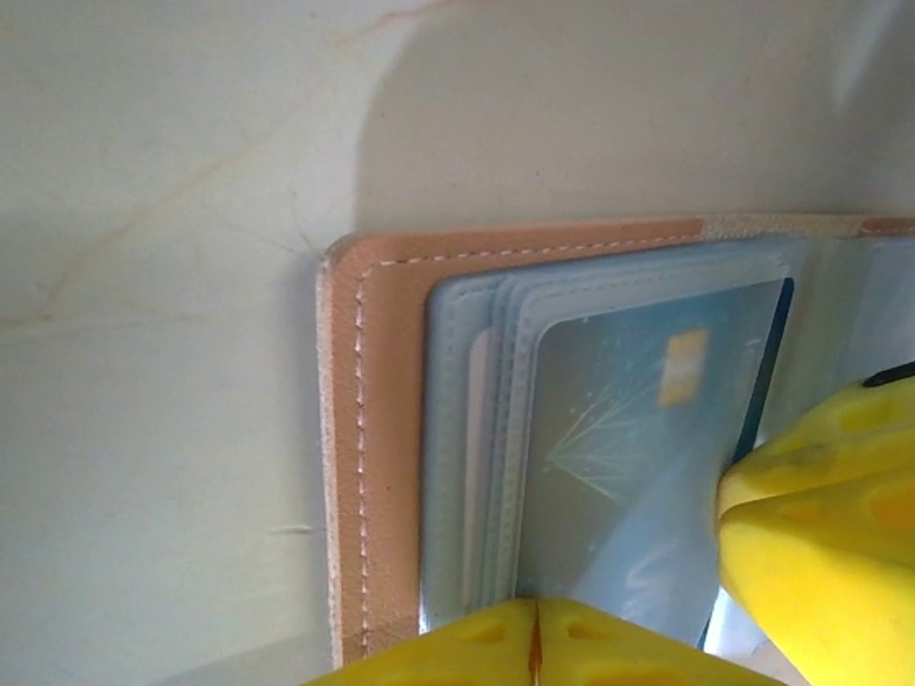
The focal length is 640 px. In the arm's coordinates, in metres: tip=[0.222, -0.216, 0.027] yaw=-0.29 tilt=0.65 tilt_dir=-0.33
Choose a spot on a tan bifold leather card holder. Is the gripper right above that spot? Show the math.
Tan bifold leather card holder: pixel (376, 278)
Going straight down, the gripper lands at: (508, 604)
Error right in the image: about -0.013 m
Error up in the image: about 0.054 m
Image right, in the arm's axes = (cos(yaw), sin(yaw)) = (cos(-0.29), sin(-0.29)) = (0.958, -0.286)
Image up, in the arm's axes = (-sin(yaw), cos(yaw)) = (0.286, 0.958)
Move = error right * image right + error up * image up = -0.013 * (0.958, -0.286) + 0.054 * (0.286, 0.958) = (0.003, 0.055) m
Target = tip + move = (0.222, -0.216) + (0.003, 0.055) = (0.225, -0.161) m
Distance to move = sqrt(0.003^2 + 0.055^2) = 0.055 m
Lined up (within 0.02 m)? 0.055 >= 0.02, so no
